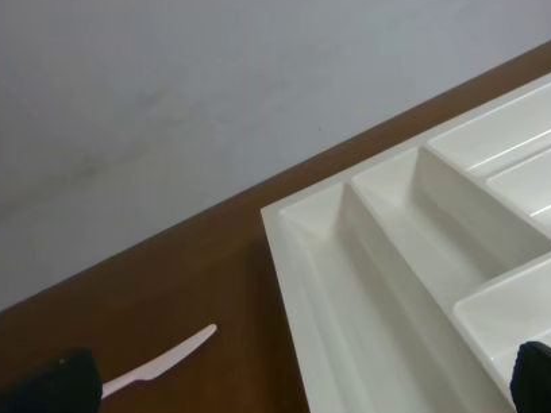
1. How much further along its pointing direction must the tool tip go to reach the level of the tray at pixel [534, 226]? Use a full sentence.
Projected onto the approach axis, the distance from the fingertips to the tray at pixel [534, 226] comes to 181 millimetres.
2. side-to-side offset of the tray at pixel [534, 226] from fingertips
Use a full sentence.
Seen from the wrist camera, the tray at pixel [534, 226] is offset from the fingertips by 147 millimetres to the right.
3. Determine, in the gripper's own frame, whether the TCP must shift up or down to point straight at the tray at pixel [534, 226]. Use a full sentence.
In the tool frame, the vertical direction toward the tray at pixel [534, 226] is down.
